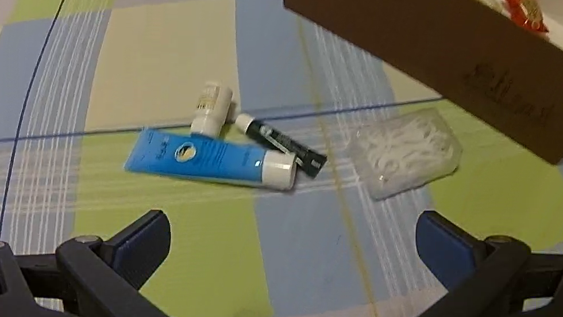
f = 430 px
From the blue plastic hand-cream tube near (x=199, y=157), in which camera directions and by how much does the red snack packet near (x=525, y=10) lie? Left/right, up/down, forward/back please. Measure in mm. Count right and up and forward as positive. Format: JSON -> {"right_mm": 355, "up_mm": 160, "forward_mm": 131}
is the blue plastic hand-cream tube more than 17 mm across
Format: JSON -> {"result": true}
